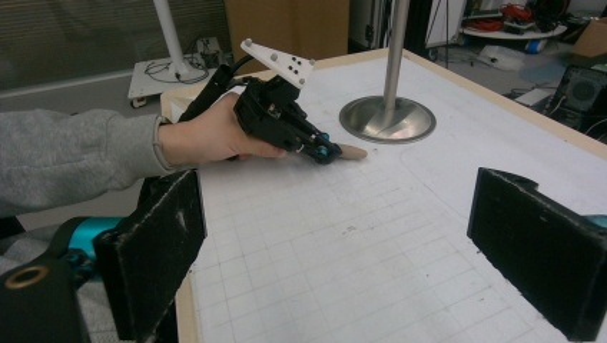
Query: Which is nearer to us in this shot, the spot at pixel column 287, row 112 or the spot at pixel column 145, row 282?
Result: the spot at pixel column 145, row 282
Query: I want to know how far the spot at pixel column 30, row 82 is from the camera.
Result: 239 centimetres
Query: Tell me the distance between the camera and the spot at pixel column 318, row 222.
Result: 33 centimetres
